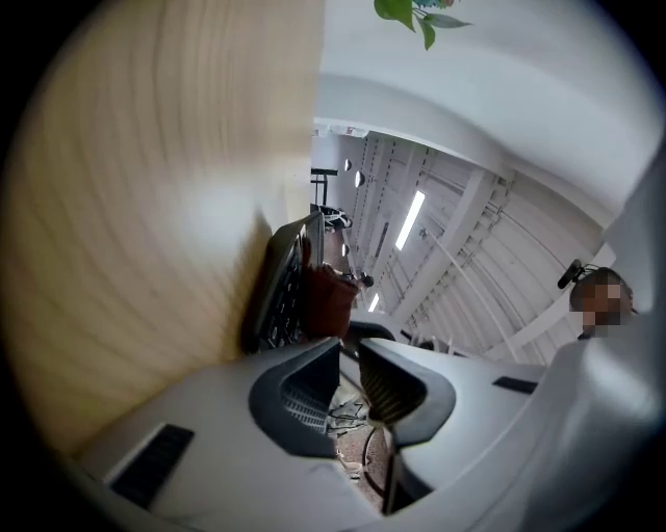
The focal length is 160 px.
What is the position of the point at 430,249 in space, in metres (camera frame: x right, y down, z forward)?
(1.738, -0.225, 2.917)

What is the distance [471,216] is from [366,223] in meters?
3.505

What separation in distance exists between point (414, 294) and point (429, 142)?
2659mm

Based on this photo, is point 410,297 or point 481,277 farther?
point 410,297

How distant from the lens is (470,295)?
197.7 centimetres

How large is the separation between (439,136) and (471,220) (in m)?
1.423

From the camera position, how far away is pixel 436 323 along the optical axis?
267.0 centimetres

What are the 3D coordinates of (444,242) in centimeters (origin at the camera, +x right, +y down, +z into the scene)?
(152.5, -27.9, 212.3)

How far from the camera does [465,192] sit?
1.644 m

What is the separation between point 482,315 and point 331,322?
264.0cm

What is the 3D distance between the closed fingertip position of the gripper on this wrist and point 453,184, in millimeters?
3103

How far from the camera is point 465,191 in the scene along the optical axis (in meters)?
1.637

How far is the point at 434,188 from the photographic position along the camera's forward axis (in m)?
2.668

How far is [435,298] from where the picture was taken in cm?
275.2

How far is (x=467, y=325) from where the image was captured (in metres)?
1.967

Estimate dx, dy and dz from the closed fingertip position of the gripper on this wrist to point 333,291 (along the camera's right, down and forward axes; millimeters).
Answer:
(-17, -26, 30)

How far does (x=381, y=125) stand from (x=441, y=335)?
325.4 cm

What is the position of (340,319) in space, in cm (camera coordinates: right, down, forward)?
(-0.3, 5.7, 14.6)

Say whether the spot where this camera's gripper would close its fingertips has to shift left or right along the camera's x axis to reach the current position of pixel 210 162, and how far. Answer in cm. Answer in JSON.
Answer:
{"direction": "left", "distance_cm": 5.7}

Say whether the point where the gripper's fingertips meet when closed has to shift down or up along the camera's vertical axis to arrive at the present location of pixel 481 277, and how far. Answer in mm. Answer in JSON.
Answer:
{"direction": "down", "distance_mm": 188}

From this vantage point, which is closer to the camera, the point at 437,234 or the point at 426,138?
the point at 426,138

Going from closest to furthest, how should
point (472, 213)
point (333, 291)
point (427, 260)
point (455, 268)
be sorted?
1. point (333, 291)
2. point (472, 213)
3. point (455, 268)
4. point (427, 260)

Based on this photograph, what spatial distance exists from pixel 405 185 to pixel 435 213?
3.557 ft

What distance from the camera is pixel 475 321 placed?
72.66 inches

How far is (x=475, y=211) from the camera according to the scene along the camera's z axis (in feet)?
5.558

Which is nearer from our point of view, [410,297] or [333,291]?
[333,291]

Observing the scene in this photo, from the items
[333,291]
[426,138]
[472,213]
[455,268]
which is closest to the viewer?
[333,291]
